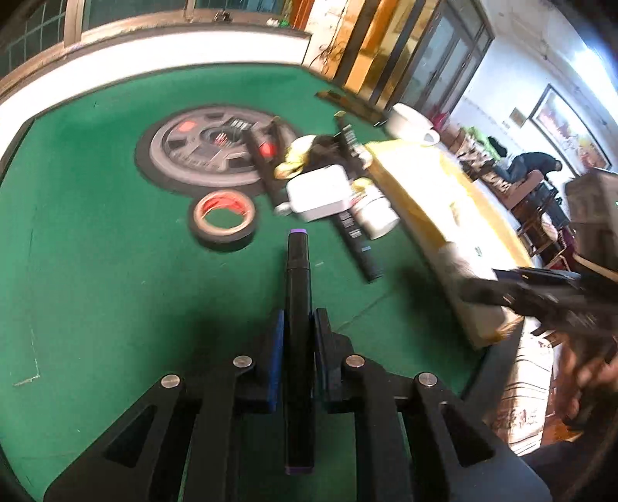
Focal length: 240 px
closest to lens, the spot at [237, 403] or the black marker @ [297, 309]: spot at [237, 403]
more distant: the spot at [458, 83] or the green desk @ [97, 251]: spot at [458, 83]
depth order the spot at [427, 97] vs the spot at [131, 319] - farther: spot at [427, 97]
